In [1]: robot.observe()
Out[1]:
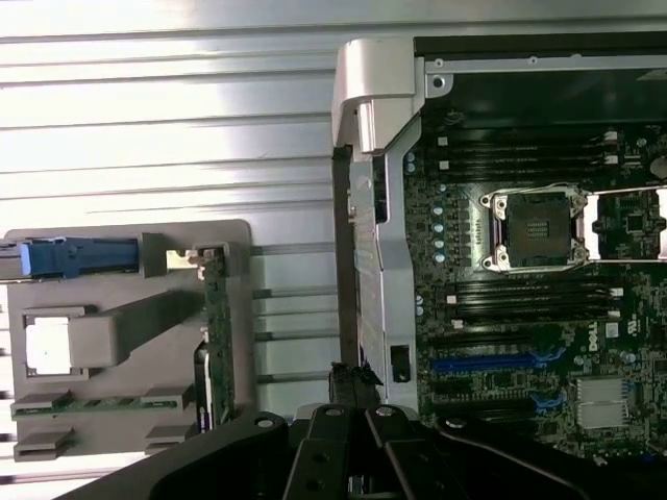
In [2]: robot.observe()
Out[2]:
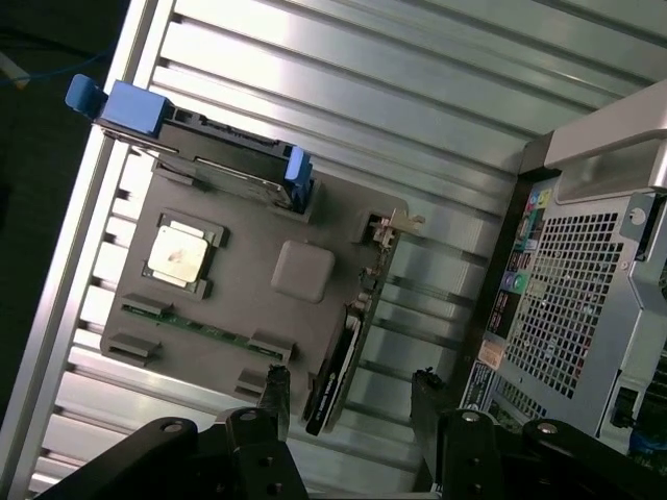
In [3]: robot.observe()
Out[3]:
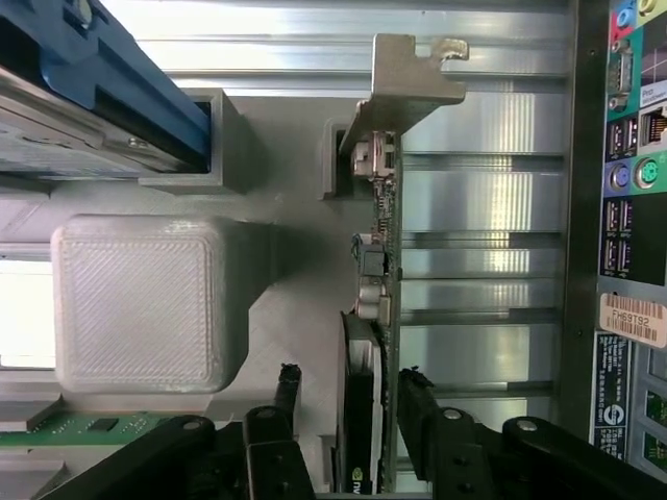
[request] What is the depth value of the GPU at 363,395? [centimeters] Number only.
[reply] 13
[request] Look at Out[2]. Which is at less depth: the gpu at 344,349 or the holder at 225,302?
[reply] gpu
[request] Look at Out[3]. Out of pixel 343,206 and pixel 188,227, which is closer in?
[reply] pixel 188,227
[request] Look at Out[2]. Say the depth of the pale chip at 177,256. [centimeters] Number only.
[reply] 34
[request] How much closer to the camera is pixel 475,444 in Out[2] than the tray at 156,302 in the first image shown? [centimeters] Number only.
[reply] 23
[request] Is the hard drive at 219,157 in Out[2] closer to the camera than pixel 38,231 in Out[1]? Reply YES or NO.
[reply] YES
